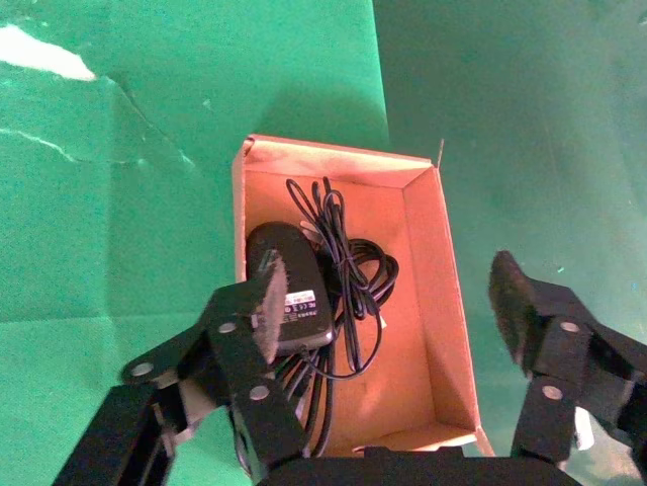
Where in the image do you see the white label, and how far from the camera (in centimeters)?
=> (x=303, y=298), 31.5 centimetres
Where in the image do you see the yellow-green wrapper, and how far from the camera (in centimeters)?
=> I can't answer that: there isn't a yellow-green wrapper in the photo.
